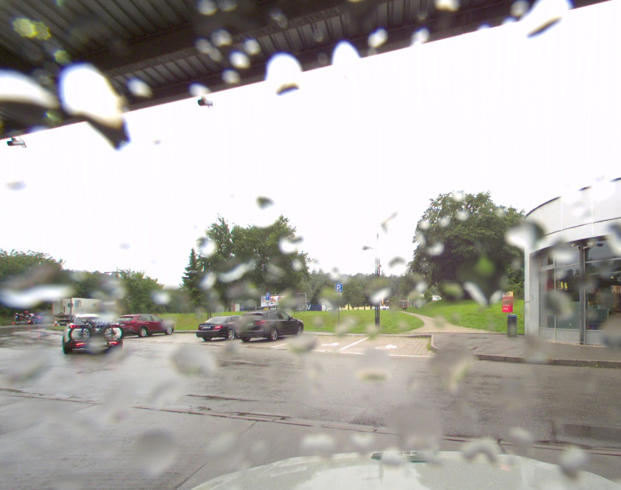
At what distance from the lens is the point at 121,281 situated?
7836cm

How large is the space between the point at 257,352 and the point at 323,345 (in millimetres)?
3193

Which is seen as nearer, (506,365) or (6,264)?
(506,365)

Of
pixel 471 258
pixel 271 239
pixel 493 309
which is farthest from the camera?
pixel 271 239

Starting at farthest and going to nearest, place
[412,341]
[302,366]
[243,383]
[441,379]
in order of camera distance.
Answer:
[412,341], [302,366], [243,383], [441,379]

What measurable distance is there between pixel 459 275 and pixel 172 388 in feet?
131

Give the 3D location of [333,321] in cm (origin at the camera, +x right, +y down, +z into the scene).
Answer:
(180, 568, 2920)

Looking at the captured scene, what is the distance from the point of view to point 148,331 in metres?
30.8

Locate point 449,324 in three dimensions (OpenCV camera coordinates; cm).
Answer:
(880, 491, 2318)

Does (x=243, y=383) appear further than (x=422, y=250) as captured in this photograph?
No

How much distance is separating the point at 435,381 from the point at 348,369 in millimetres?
2878

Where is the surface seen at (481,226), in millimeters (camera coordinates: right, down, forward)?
(17937, -2147, 38865)

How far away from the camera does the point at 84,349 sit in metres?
15.9

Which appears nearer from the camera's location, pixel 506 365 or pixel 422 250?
pixel 506 365

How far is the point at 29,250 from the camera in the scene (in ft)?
232

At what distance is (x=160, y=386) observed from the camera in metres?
8.57

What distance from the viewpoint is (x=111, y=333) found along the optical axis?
16458 millimetres

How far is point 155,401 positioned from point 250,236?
4798 centimetres

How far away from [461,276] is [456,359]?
1372 inches

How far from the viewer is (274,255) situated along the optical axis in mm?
53567

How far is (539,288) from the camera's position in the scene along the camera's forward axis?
1491 cm

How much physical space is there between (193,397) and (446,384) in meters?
4.68

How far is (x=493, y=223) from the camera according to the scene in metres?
39.5
